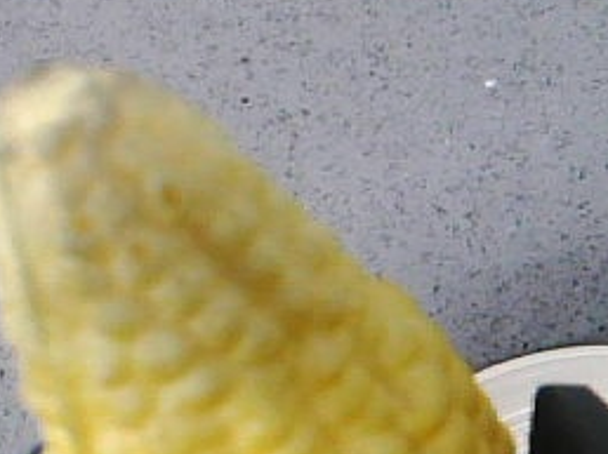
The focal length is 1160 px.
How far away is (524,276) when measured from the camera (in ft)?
1.306

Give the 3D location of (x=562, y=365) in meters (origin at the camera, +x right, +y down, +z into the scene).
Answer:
(0.079, 0.043, 0.357)

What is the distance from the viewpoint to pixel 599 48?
0.422 m

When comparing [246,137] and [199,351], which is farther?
[246,137]

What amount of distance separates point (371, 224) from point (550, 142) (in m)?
0.070

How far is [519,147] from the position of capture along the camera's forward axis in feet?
1.362

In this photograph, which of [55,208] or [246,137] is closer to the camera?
[55,208]

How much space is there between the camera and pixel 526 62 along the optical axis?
42.6cm

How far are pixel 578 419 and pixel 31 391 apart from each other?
0.054 meters

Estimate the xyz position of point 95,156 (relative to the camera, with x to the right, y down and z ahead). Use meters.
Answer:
(-0.014, -0.005, 0.079)

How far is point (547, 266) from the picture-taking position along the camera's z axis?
1.303ft

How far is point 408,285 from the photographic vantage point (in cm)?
40.5

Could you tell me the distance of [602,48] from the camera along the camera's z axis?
16.59 inches

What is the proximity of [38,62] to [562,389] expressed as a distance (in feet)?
1.252

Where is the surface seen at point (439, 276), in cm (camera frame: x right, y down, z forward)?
(4.7, 1.7, 40.5)

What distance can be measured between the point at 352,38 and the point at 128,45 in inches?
3.57

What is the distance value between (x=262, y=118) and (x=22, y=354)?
0.357 metres

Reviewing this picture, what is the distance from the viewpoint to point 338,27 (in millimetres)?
447

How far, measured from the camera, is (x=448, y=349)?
10.3cm

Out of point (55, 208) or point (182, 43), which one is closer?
point (55, 208)

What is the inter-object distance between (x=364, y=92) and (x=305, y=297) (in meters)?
0.352
